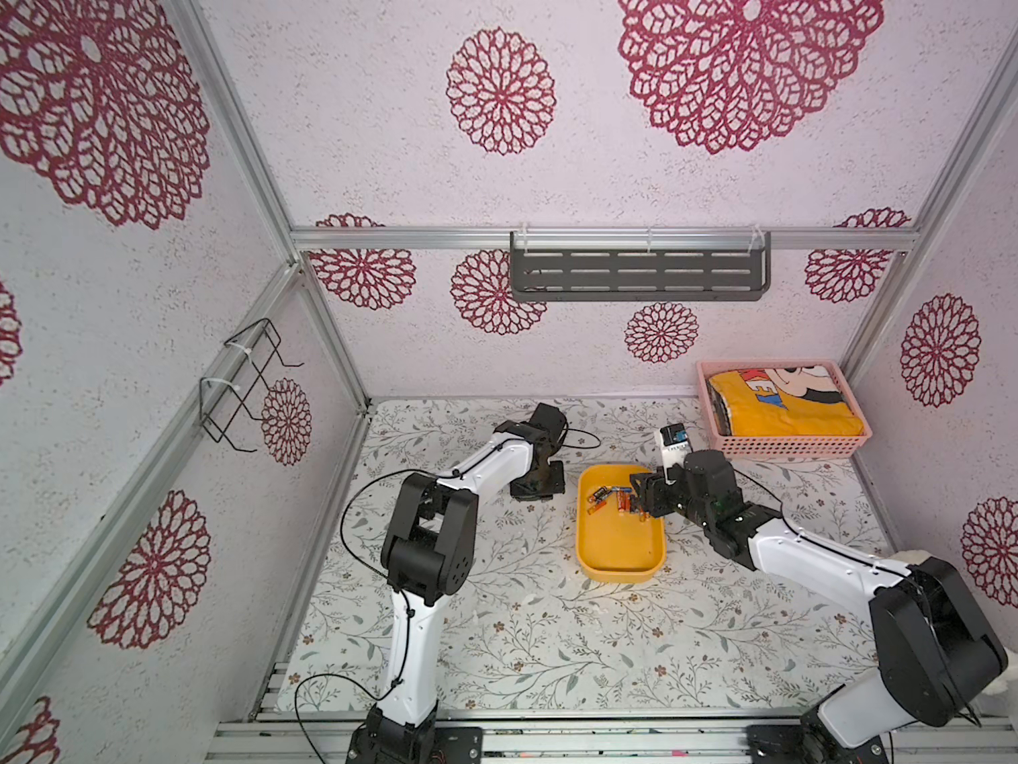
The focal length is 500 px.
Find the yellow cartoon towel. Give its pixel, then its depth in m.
(810, 400), 1.142 m
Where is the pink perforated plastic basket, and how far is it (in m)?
(753, 408), 1.091 m
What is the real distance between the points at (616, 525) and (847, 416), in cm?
57.1
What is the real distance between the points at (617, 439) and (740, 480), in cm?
28.7
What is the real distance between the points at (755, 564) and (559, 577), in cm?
41.4
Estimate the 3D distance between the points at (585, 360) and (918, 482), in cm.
75.2
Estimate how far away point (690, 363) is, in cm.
122.2
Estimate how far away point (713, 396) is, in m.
1.201
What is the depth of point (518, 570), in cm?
95.4
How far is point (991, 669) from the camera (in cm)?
46.2
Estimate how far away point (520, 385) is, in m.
1.262
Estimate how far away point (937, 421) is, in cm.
94.6
